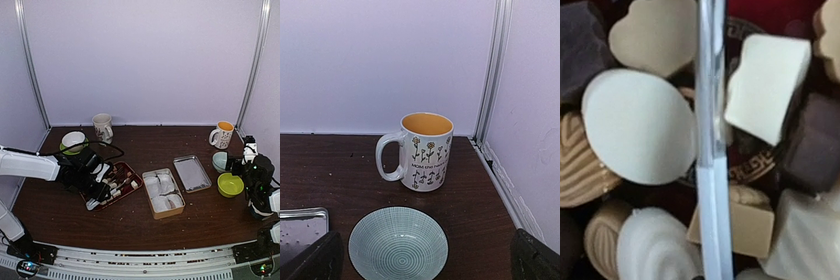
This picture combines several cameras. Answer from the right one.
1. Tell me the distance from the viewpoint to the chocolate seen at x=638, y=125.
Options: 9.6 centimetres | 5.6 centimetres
9.6 centimetres
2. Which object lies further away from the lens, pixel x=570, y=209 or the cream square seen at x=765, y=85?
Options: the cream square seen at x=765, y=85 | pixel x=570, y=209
pixel x=570, y=209
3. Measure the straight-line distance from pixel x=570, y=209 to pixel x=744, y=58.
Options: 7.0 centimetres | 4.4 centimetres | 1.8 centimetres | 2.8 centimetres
7.0 centimetres
